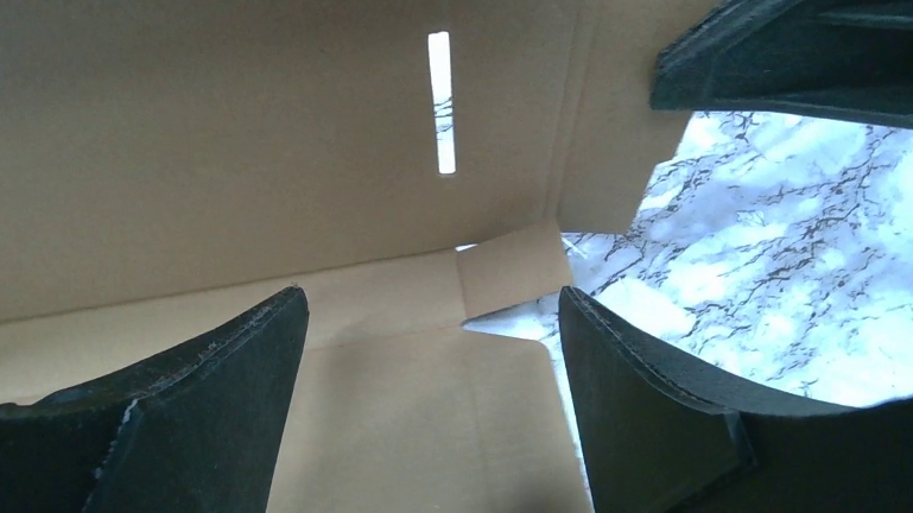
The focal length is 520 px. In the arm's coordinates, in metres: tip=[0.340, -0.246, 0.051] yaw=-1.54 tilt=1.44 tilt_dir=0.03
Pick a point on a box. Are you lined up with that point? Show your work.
Box: at (194, 133)
Where the gripper would land if lowered straight down: (433, 342)
Offset right in the image: about -0.059 m
Offset up in the image: about 0.027 m
Image right, in the arm's axes = (cos(yaw), sin(yaw)) = (cos(-1.54), sin(-1.54)) = (0.031, -1.000)
Image up, in the arm's axes = (-sin(yaw), cos(yaw)) = (1.000, 0.031)
Move = offset right * image right + offset up * image up = -0.059 * (0.031, -1.000) + 0.027 * (1.000, 0.031) = (0.025, 0.060) m
Target = tip + move = (0.340, -0.246) + (0.025, 0.060) = (0.365, -0.186) m
Length of the move = sqrt(0.025^2 + 0.060^2) = 0.065 m
Lined up (within 0.02 m)? 0.065 >= 0.02, so no
